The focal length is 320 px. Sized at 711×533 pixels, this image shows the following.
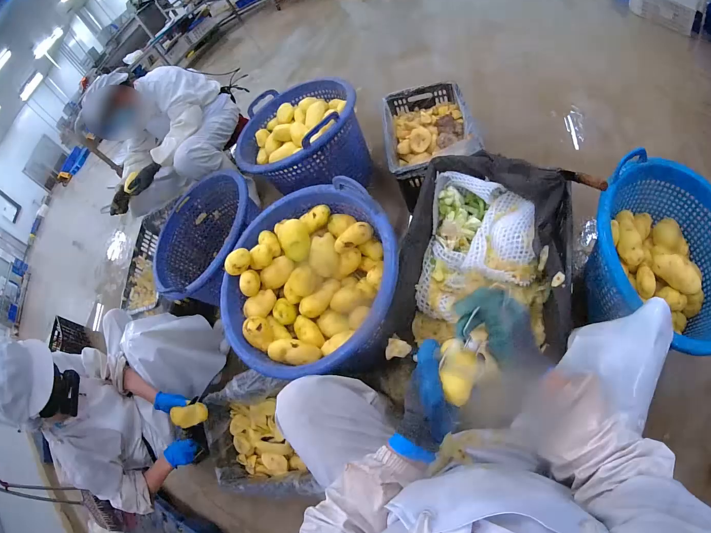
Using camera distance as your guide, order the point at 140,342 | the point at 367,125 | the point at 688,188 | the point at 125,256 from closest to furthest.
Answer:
the point at 688,188 < the point at 140,342 < the point at 367,125 < the point at 125,256

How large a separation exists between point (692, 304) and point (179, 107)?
67.24 inches

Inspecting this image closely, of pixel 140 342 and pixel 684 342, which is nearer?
pixel 684 342

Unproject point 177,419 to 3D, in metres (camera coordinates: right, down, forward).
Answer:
(-0.479, 0.376, 0.653)

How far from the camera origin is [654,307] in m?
0.29

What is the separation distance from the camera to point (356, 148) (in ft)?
3.31

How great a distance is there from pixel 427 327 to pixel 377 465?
1.520 feet

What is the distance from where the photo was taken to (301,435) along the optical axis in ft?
1.48

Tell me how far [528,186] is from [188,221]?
1.11 meters

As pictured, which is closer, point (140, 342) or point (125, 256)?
point (140, 342)

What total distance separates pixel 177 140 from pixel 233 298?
681 millimetres

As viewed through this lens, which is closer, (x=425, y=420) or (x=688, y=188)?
(x=425, y=420)

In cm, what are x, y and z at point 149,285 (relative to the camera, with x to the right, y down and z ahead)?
(-91.2, 6.7, 117.2)

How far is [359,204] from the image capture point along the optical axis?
2.296 feet

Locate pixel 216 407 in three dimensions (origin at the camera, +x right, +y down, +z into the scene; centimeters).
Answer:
(-42.6, 40.2, 80.8)

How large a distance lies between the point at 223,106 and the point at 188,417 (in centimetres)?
117.1

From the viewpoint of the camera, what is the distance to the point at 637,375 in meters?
0.29

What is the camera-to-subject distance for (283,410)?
0.48m

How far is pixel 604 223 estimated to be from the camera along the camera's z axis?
47.6 cm

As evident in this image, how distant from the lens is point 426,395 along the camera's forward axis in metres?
0.34

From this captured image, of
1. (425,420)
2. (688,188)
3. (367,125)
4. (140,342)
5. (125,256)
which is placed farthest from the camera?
(125,256)

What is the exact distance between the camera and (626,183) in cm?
49.0

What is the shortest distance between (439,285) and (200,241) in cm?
93.2
